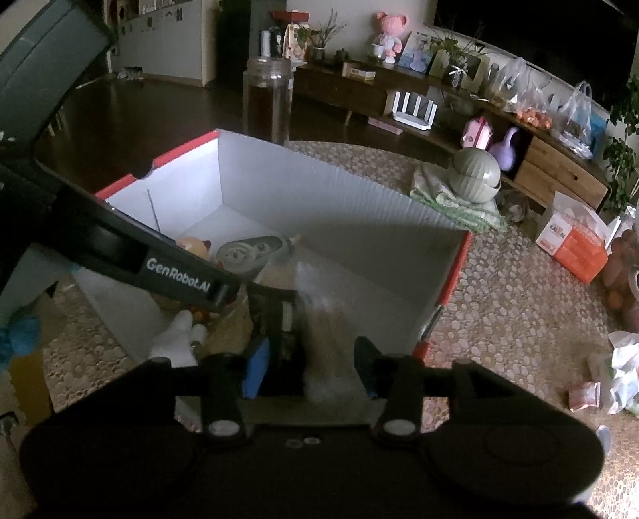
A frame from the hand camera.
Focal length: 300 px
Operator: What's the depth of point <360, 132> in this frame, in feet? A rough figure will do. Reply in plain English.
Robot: Depth: 6 feet.
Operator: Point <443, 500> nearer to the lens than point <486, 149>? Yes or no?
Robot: Yes.
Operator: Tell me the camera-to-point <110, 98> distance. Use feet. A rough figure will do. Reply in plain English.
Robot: Depth: 8 feet.
